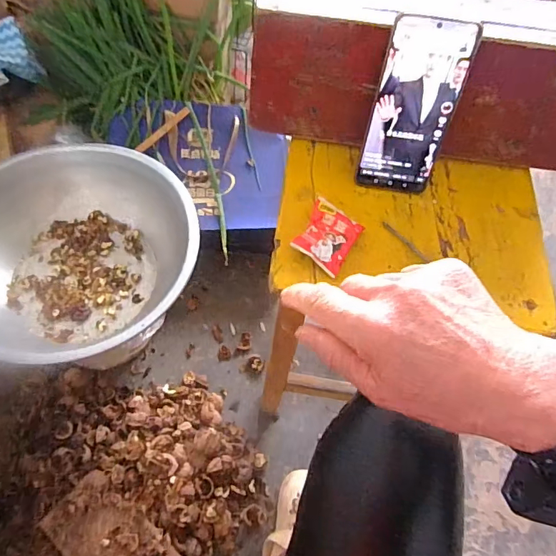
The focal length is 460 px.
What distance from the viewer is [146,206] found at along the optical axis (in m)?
0.768

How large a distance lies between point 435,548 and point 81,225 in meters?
0.698

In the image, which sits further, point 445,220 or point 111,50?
point 111,50

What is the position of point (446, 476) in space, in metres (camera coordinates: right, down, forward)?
(0.157, 0.187, 0.447)

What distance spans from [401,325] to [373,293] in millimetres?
30

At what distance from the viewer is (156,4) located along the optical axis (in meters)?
0.850

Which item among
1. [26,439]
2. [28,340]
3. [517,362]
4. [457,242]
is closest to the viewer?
[517,362]

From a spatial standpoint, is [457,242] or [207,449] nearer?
[457,242]

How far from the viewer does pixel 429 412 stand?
23.9 centimetres

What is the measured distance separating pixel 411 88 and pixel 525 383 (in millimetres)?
320

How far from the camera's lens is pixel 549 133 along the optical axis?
50.5 cm

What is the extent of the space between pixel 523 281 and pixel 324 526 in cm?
30.6

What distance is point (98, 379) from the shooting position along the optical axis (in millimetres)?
851

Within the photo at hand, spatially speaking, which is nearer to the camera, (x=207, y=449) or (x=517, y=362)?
(x=517, y=362)

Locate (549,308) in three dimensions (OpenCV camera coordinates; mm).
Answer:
(251, 28, 448)

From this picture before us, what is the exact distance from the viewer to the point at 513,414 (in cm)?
22.4

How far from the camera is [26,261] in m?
0.754

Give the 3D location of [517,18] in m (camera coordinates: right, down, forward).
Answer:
(0.227, -0.249, 0.460)

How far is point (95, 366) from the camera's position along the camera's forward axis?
0.822 m

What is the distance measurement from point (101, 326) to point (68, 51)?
0.535 metres

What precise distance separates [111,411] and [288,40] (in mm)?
676

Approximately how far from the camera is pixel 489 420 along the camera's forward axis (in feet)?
0.745

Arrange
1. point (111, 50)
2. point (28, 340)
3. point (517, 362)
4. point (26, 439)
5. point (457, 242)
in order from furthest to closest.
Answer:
point (111, 50) → point (26, 439) → point (28, 340) → point (457, 242) → point (517, 362)
